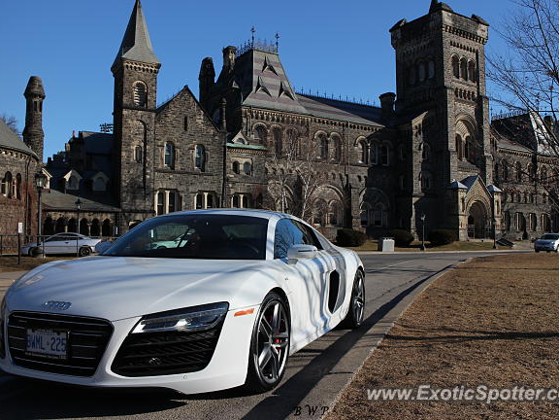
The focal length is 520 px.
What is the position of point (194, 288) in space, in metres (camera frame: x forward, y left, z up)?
(3.62, 0.59, -0.54)

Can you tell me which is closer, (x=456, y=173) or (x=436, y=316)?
(x=436, y=316)

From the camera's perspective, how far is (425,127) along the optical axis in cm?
5646

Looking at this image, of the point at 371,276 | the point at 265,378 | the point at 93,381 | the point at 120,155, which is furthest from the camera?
the point at 120,155

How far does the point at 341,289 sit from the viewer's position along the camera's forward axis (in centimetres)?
608

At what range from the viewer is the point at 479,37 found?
2310 inches

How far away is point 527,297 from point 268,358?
22.8 ft

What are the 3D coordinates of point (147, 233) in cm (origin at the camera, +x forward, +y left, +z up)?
(521, 133, -24)

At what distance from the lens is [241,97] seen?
48263 millimetres

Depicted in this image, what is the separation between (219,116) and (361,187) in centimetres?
1619

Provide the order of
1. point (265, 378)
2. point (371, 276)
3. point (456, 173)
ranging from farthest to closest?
point (456, 173) → point (371, 276) → point (265, 378)

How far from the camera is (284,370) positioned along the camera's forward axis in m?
4.34

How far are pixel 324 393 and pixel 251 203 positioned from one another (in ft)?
132

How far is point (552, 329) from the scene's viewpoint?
6.31m

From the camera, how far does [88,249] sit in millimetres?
27759

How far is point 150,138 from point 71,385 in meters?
37.6

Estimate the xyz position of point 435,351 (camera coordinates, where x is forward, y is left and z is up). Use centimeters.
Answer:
(525, -159, -144)

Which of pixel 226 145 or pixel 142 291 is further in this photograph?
pixel 226 145

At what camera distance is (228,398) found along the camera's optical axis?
390cm

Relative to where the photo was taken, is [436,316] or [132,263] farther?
[436,316]

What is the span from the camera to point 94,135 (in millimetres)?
44934

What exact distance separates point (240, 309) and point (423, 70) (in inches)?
2344

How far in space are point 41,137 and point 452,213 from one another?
129 feet
